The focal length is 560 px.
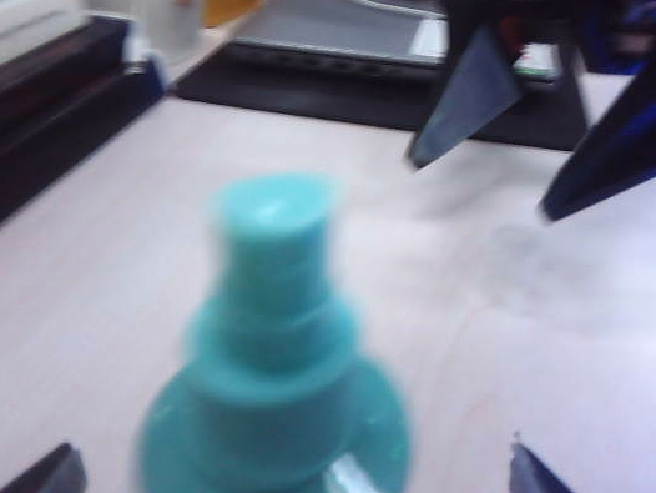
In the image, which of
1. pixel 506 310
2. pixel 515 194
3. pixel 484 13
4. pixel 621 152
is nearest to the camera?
pixel 621 152

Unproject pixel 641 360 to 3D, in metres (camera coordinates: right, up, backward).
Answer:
(0.111, -0.040, -0.199)

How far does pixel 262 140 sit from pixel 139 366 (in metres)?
0.17

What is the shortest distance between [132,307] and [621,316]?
187 mm

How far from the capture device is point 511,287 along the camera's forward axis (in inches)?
8.99

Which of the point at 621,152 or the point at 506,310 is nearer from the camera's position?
the point at 621,152

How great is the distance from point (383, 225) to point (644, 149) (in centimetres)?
11.2

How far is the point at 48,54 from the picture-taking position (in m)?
0.30

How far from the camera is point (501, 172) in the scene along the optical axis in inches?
11.84

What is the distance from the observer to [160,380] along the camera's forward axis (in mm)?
190

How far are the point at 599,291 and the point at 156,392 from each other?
0.17 meters

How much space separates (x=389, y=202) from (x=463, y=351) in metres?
0.10

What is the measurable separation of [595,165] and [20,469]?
0.654 feet

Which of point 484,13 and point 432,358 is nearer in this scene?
point 432,358

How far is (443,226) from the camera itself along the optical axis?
0.857ft

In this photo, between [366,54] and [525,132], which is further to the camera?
[366,54]

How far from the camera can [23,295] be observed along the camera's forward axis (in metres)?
0.22

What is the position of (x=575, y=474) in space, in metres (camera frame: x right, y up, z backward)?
(0.072, -0.066, -0.164)

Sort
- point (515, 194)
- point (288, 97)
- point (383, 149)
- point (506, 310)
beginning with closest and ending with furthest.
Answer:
point (506, 310)
point (515, 194)
point (383, 149)
point (288, 97)

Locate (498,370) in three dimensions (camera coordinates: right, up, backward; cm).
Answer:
(5.9, -4.3, -19.5)

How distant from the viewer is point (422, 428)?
0.579 feet

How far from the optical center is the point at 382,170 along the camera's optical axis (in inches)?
11.86

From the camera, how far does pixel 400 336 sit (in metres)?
0.21
